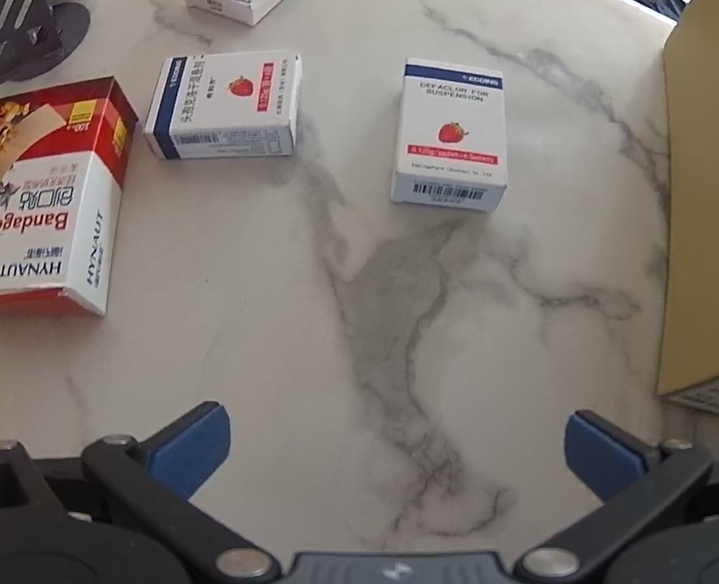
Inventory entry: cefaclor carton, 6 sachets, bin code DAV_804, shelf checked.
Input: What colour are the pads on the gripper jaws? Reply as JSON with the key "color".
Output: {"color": "blue"}
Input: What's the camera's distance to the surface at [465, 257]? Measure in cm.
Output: Estimated at 27.6 centimeters.
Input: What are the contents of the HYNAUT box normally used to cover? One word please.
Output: Wounds
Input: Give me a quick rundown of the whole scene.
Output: A gripper with two open jaws is over a pale surface with grey marble veining. Several small cartons sit on it, including medicine boxes with a strawberry picture and a larger HYNAUT box at the left. A yellowish object stands at the right edge.
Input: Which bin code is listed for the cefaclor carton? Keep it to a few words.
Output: DAV_804
